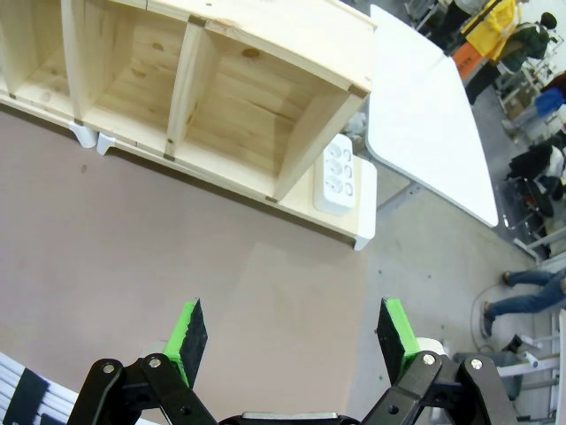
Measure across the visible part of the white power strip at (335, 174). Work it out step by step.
Actual size ~ 7.7 cm
Edge pixels: (315, 174), (353, 174)
Size in pixels = 353 - 315 = 38 px
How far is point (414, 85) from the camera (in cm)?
113.7
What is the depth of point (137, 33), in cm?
48.1
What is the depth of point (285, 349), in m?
0.515
